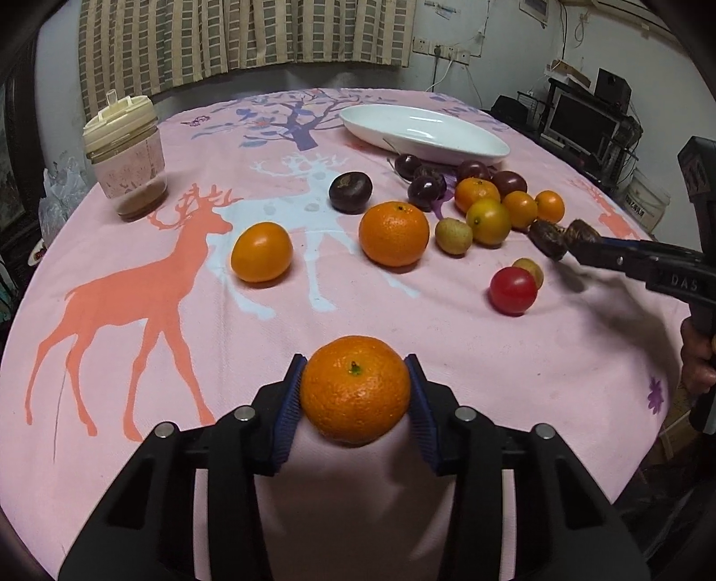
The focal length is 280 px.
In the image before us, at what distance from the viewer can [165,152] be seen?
1.034 feet

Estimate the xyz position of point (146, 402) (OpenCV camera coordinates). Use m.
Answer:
(-0.107, 0.056, 0.104)

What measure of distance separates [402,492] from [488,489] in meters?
0.06

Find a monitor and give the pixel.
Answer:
[581,120]

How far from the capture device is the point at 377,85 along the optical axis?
101.2 cm

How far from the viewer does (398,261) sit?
16.7 cm

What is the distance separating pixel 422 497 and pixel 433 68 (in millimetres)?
1541

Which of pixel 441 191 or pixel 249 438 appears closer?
pixel 249 438

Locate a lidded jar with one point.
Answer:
(125, 156)

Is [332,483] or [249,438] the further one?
[332,483]

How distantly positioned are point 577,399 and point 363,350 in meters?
0.13

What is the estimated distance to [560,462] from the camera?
0.05 meters

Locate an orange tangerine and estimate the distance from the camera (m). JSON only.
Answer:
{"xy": [355, 389], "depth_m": 0.090}

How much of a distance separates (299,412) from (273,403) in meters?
0.03

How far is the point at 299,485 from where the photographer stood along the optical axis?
0.296 feet

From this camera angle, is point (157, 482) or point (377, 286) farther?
point (377, 286)

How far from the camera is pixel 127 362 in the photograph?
0.12 metres

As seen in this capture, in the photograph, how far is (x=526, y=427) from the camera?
10.2 cm

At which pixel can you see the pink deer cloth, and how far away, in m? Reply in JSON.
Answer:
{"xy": [134, 291], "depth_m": 0.148}

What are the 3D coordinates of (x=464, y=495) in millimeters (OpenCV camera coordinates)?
(25, 45, 46)

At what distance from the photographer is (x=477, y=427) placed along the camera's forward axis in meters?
0.07
